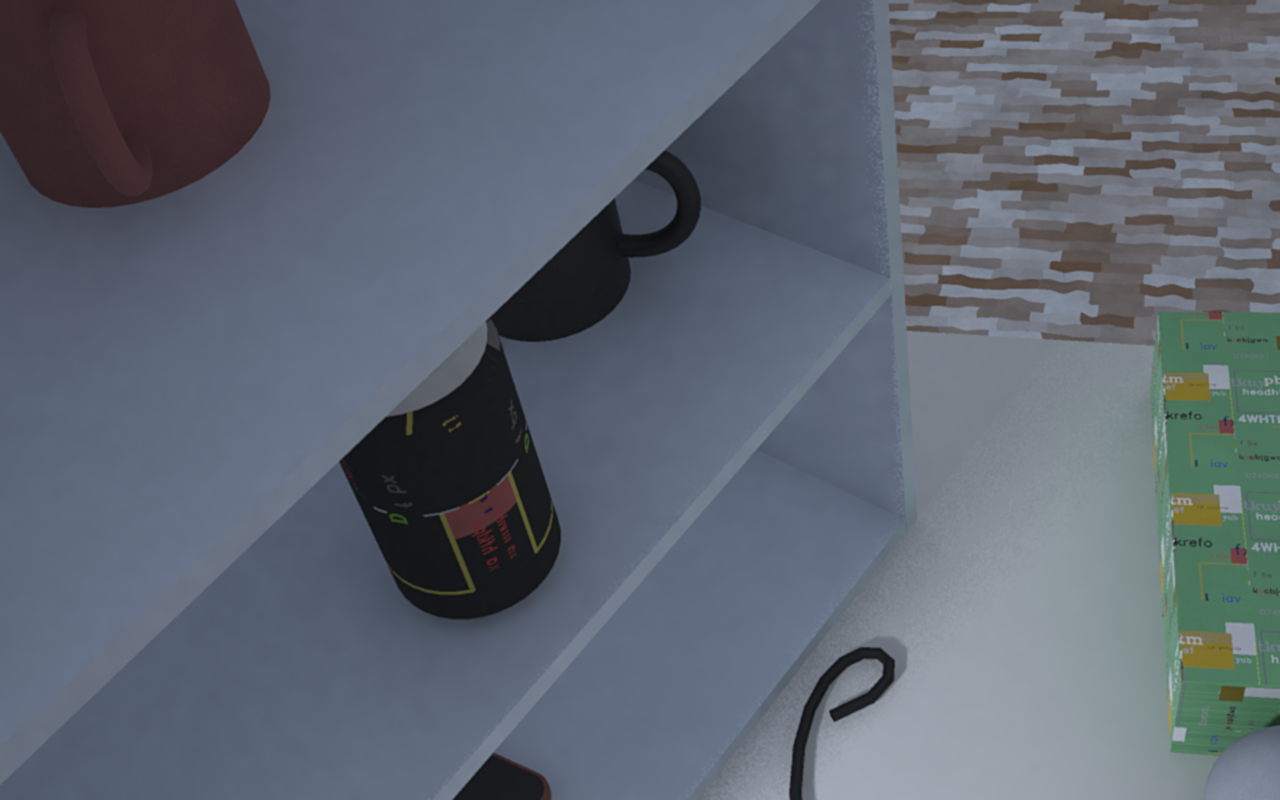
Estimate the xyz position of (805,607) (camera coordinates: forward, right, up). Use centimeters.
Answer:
(75.0, 7.8, -9.8)

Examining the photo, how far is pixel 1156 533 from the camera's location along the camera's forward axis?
0.757 meters

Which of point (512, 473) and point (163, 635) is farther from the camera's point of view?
point (163, 635)

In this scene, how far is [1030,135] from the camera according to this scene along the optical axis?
2.376 metres

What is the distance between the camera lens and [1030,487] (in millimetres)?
788

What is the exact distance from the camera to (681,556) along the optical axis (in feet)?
2.566

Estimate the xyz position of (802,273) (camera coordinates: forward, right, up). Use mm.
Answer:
(667, 68, 53)

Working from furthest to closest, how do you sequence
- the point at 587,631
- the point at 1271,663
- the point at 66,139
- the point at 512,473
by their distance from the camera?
the point at 1271,663, the point at 587,631, the point at 512,473, the point at 66,139

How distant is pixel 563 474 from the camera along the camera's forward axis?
61.3 centimetres

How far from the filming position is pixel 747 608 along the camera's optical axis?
75.5 cm

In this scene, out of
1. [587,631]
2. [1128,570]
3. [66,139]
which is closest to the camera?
[66,139]

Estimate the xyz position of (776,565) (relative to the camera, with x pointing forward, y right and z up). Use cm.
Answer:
(76.9, 6.6, -8.0)

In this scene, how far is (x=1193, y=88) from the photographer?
238.7 cm

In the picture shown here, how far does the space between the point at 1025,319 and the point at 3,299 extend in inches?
70.69

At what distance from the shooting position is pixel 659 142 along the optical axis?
48.7 centimetres

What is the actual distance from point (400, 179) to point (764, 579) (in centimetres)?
34.5

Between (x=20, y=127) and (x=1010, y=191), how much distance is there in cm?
196.9

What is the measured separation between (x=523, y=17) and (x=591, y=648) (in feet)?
1.085

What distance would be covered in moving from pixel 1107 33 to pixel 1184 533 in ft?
6.550

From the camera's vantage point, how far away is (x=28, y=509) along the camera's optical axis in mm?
418

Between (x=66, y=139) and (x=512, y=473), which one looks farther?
(x=512, y=473)

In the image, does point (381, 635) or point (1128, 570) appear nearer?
point (381, 635)
